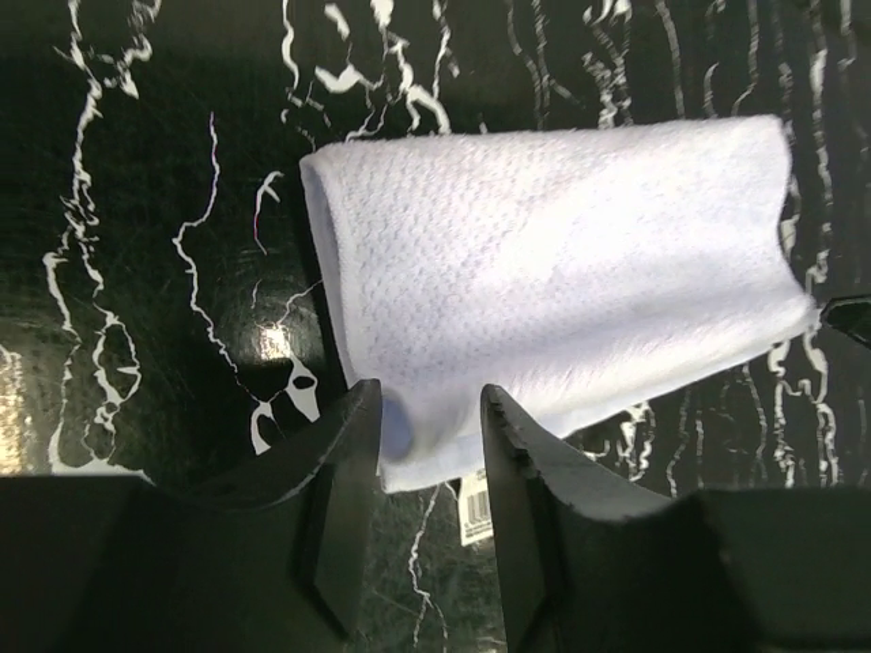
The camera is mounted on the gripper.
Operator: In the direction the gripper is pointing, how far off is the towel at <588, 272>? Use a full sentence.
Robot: The remaining forward travel before the fingers are even with the towel at <588, 272> is 7.5cm.
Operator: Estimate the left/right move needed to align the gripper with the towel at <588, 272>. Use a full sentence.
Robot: The lateral move that lines the hand up with the towel at <588, 272> is 6.2cm to the right.
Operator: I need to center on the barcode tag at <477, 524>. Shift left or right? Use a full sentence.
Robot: Relative to the gripper, the barcode tag at <477, 524> is on the right.
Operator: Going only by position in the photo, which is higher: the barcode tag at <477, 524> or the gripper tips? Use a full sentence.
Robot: The gripper tips are higher in the photo.
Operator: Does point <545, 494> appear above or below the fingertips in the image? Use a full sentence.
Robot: In the image, point <545, 494> is below the fingertips.
